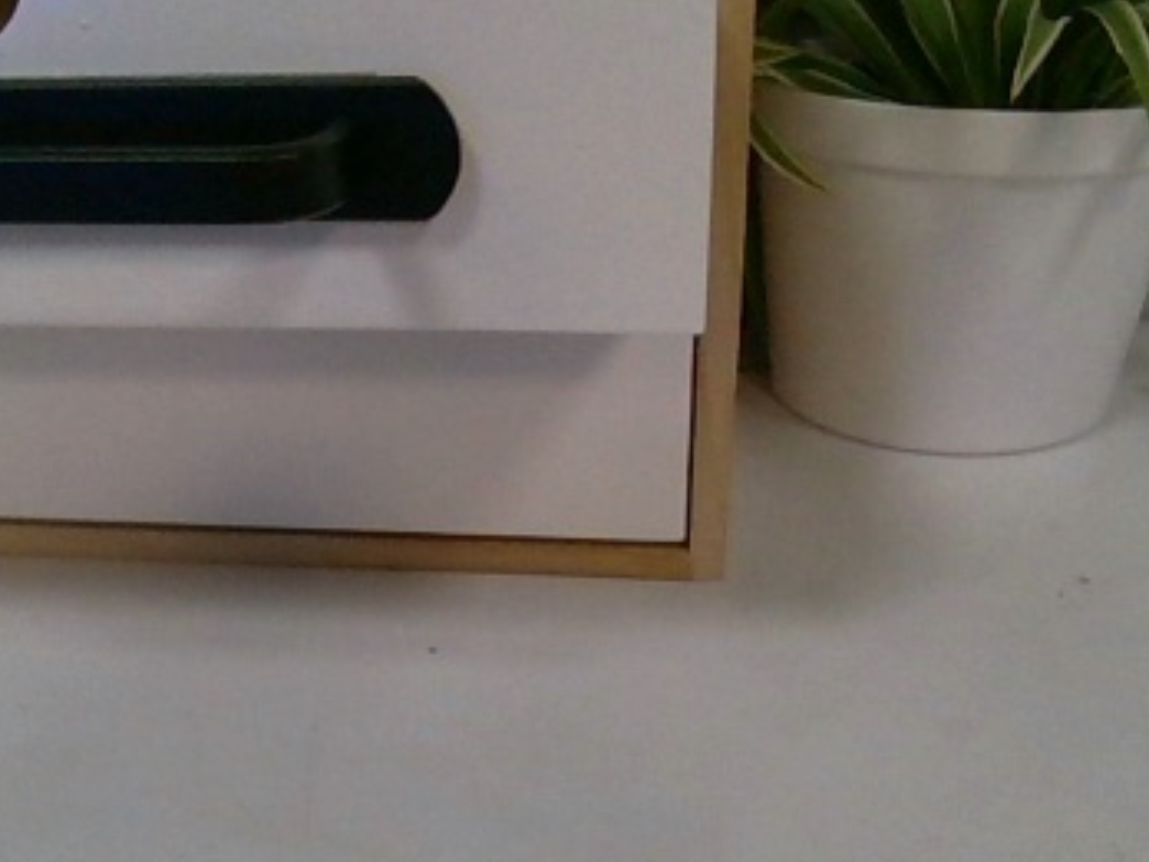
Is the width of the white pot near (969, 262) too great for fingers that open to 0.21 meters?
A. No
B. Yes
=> A
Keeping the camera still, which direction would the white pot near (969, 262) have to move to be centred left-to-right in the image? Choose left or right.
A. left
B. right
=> A
